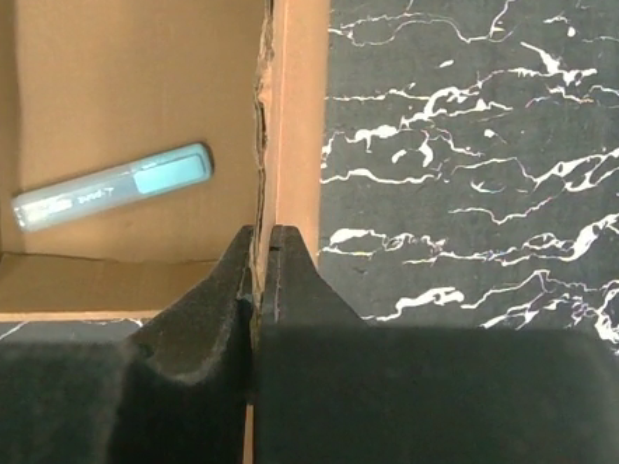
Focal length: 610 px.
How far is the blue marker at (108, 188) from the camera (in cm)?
36.3
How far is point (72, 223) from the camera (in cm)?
37.5
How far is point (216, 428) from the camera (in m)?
0.05
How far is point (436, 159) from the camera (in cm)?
42.1
